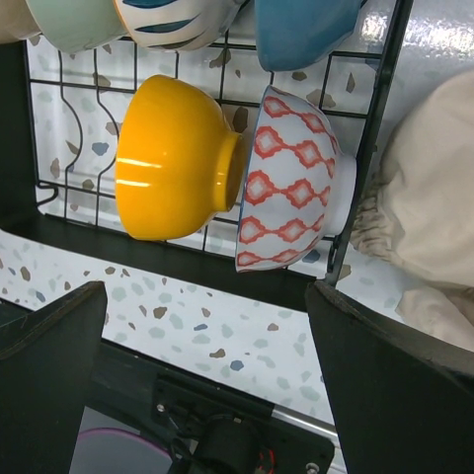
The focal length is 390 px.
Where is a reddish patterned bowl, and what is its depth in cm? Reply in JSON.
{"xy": [300, 182], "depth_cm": 19.5}
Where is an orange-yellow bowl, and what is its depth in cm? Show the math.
Location: (179, 168)
Edges: (166, 239), (193, 87)
Span in the image = sqrt((193 - 166)**2 + (239 - 87)**2) = 154 px
True span ~ 9.5 cm
Depth = focal length * true span / span in the image = 390 * 9.5 / 154 = 24.1 cm
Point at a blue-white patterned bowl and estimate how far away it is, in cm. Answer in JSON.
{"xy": [186, 25], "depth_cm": 20.5}
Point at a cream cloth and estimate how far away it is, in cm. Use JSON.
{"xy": [435, 216], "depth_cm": 21.9}
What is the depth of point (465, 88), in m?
0.19
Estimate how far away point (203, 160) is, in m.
0.23
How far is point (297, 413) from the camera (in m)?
0.39
